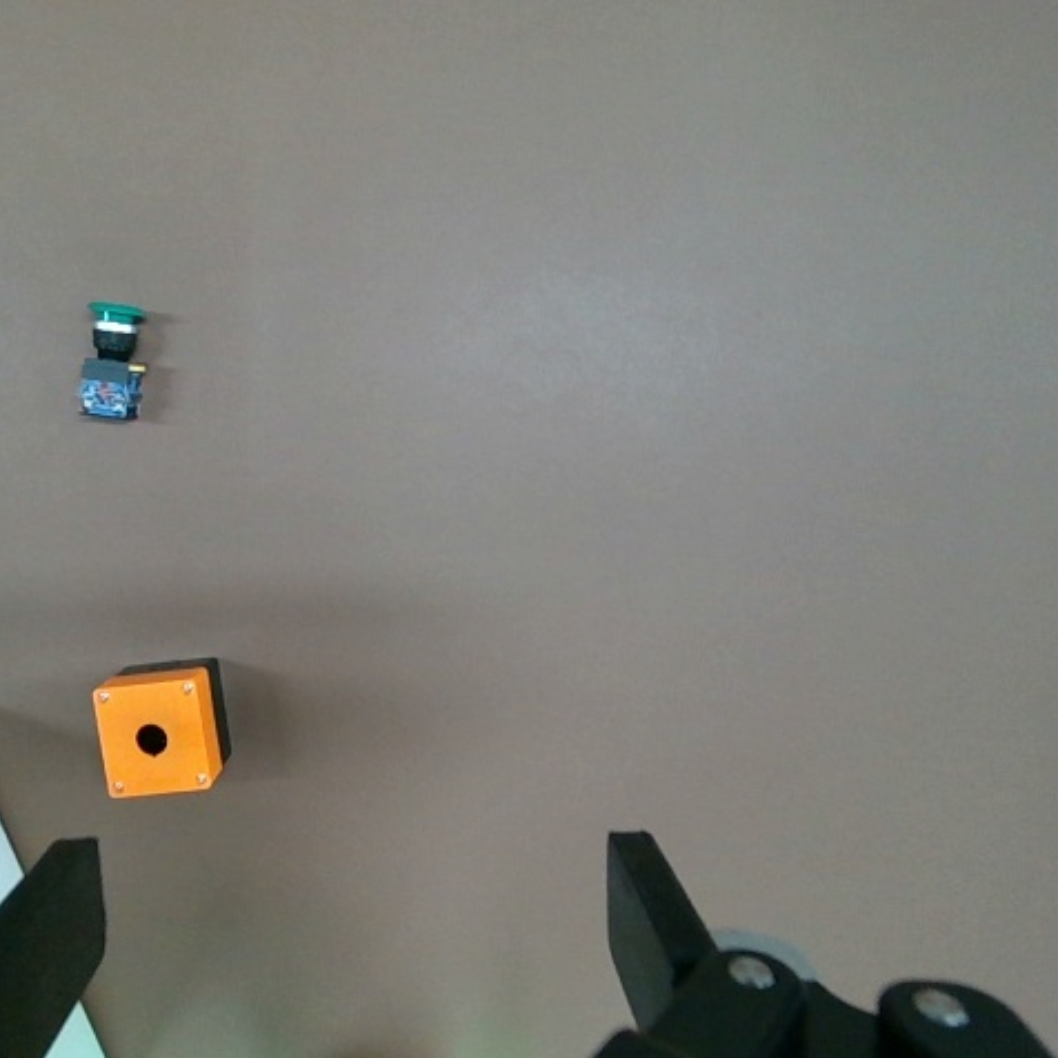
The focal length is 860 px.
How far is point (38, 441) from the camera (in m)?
0.626
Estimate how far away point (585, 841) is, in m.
0.651
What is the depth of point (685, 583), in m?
0.625
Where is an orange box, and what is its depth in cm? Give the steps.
Position in the image: (163, 723)
Endpoints: (153, 665), (171, 793)
Size in the image = sqrt((171 - 153)^2 + (793 - 665)^2) = 129 px
True size ≈ 8.9 cm
Distance = focal length * true size / size in the image = 860 * 8.9 / 129 = 59.3 cm
